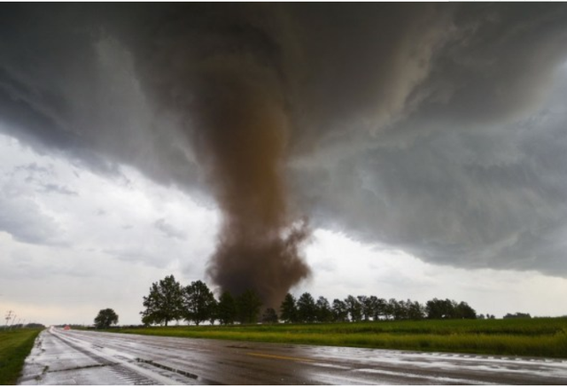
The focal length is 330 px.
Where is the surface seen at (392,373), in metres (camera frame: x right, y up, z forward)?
(3.44, -5.65, 10.23)

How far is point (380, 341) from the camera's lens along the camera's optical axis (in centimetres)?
2531

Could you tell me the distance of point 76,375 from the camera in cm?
1202

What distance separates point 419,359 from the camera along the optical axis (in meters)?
14.5

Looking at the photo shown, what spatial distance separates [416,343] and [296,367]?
582 inches

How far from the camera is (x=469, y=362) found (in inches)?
500

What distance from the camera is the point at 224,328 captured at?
3125 inches

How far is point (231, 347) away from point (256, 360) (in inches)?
398

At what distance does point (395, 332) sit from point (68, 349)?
42252 millimetres

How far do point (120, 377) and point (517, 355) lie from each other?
17.5 m

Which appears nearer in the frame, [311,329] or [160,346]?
[160,346]

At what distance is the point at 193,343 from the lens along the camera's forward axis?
30.8 metres

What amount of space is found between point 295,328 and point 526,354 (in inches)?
2210

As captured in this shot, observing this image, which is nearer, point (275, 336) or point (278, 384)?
point (278, 384)

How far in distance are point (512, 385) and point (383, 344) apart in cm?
1804

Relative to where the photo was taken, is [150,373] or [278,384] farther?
[150,373]

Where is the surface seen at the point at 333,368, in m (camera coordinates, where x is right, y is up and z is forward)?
(1.77, -6.19, 11.49)

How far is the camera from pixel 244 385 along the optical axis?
28.1 ft

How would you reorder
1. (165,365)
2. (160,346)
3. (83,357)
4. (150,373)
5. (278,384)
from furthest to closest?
(160,346) → (83,357) → (165,365) → (150,373) → (278,384)

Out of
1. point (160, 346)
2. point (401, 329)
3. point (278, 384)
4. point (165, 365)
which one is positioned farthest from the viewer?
point (401, 329)

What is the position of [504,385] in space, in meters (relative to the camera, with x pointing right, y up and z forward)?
(5.32, -4.63, 7.83)

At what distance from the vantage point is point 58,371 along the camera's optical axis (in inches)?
527

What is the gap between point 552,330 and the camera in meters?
32.6
